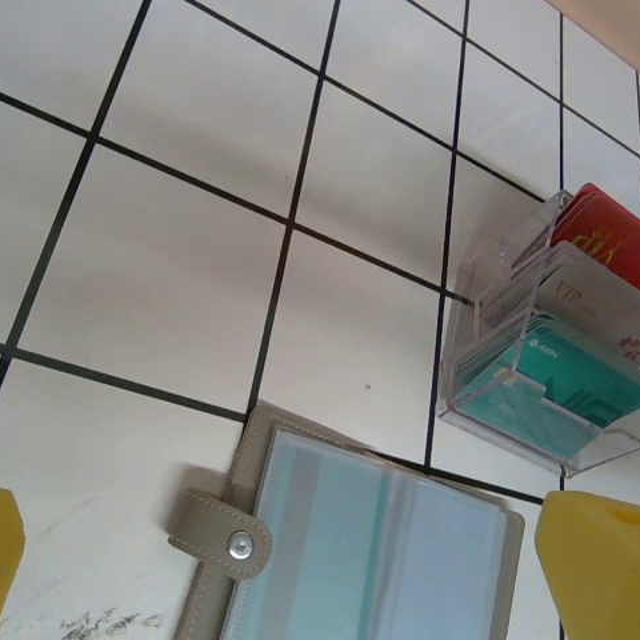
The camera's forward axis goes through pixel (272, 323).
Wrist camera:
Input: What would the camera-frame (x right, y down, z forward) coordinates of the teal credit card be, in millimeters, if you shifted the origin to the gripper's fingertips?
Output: (145, -1, 167)
